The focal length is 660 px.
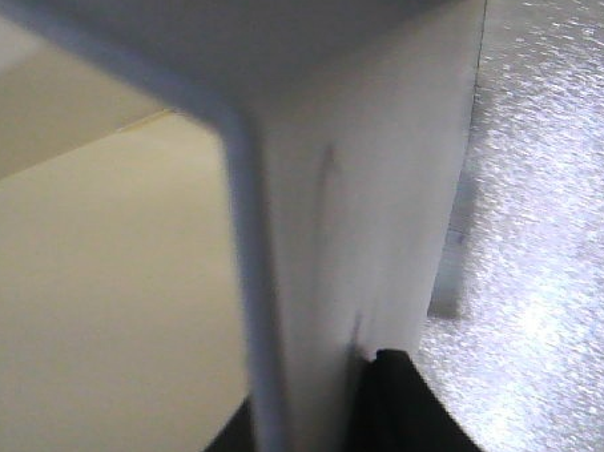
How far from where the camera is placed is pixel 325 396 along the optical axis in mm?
85

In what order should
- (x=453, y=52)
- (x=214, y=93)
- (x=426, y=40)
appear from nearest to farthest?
1. (x=214, y=93)
2. (x=426, y=40)
3. (x=453, y=52)

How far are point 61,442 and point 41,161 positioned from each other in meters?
0.26

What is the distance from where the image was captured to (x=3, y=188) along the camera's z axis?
40.9 cm

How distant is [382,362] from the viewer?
0.357 ft

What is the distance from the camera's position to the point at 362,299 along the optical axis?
99 mm

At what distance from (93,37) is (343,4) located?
42 mm

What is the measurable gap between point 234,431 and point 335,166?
1.56 inches

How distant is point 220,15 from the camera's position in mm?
65

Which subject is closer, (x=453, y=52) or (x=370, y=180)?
(x=370, y=180)

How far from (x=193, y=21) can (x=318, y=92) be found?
0.01 metres

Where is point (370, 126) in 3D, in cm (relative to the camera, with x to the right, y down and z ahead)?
(0.9, -1.2, 8.1)

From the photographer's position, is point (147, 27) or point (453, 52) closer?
point (147, 27)

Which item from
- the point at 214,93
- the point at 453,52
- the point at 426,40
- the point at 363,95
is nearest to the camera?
the point at 214,93

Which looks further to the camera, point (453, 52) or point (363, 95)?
point (453, 52)

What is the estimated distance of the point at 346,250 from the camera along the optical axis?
0.08 m

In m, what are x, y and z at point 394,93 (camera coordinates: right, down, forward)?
(0.013, -0.018, 0.091)

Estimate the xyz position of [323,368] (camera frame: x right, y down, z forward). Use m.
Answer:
(0.003, 0.018, 0.084)

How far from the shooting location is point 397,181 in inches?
4.24

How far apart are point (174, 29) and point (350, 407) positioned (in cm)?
6.7

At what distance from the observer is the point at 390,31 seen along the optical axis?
0.277ft

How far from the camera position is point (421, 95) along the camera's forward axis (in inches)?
4.43

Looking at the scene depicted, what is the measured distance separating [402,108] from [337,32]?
28 millimetres
